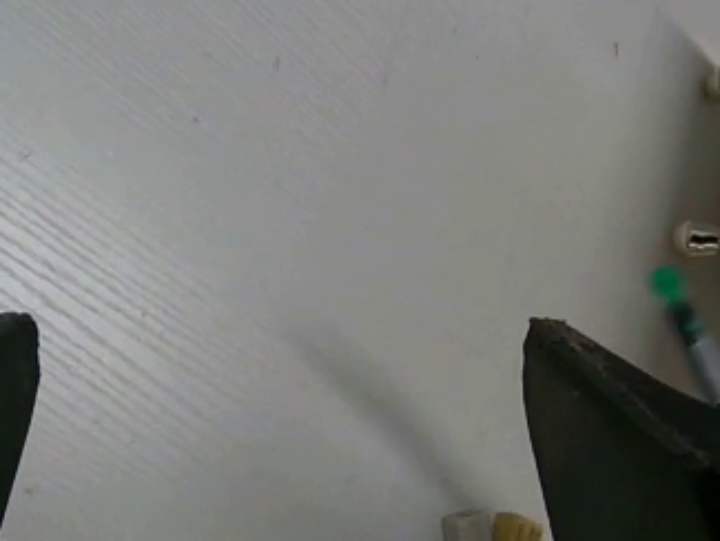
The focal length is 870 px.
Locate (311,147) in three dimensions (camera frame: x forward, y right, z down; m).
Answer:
(0.400, -0.023, -0.057)

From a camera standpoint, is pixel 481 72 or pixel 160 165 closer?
pixel 160 165

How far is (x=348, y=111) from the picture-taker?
41.6cm

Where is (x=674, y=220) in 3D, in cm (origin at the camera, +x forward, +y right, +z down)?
(57.0, 20.2, -3.2)

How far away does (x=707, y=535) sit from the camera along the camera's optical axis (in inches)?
3.26

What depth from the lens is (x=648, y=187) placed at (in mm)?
556

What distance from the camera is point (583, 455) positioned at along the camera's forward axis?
0.390 feet

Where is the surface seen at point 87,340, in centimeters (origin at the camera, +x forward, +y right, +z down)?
(32.5, -10.3, 2.6)

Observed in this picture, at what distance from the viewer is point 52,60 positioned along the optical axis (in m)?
0.328

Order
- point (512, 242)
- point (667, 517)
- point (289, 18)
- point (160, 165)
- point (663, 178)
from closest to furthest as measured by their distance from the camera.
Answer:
point (667, 517)
point (160, 165)
point (289, 18)
point (512, 242)
point (663, 178)

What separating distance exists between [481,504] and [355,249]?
144 mm

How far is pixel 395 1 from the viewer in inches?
17.42

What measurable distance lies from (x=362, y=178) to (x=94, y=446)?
176 millimetres

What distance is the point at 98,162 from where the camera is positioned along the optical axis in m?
0.336

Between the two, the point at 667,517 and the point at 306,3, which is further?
the point at 306,3

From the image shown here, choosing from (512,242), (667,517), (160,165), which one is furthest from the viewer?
(512,242)

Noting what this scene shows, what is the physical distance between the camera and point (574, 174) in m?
0.514

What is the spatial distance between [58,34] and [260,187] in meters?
0.105

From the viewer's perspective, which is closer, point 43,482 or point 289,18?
point 43,482

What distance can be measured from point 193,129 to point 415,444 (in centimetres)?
17.9

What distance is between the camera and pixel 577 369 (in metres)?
0.122

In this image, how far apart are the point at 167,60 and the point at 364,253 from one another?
127mm

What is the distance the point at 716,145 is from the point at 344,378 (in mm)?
358
